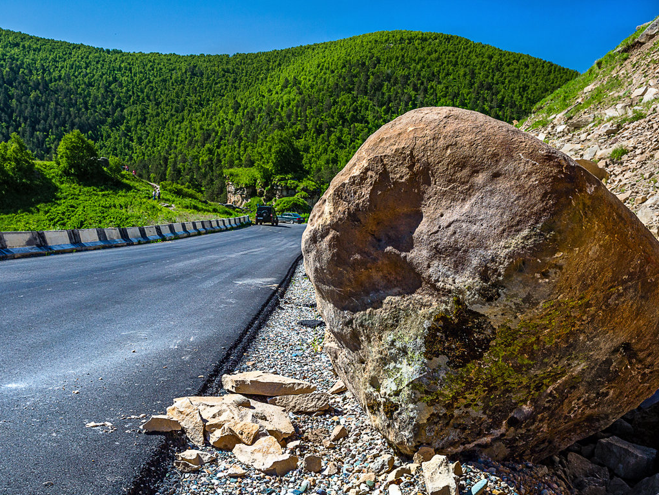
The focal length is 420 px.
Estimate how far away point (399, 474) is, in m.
2.52
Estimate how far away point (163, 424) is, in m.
3.10
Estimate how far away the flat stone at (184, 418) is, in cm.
317.0
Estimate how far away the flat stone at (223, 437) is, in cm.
297.3
